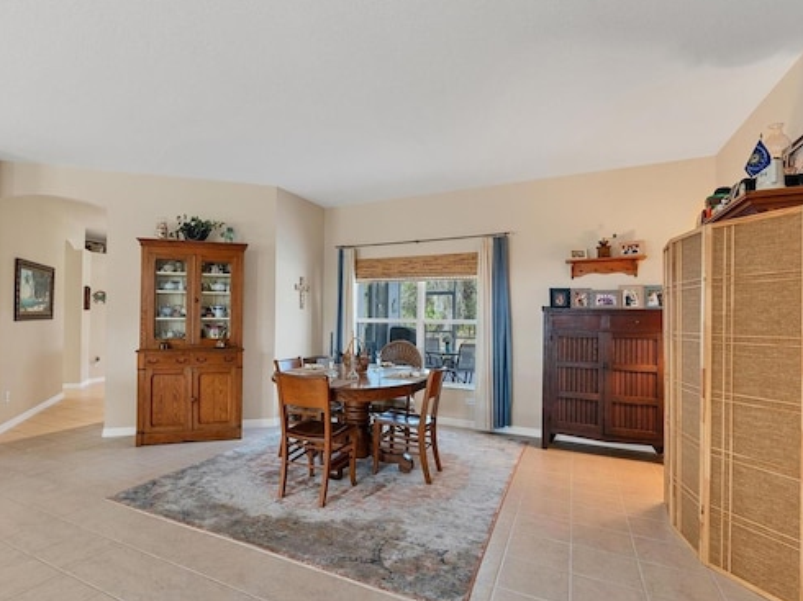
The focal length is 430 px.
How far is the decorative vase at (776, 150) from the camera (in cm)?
225.6
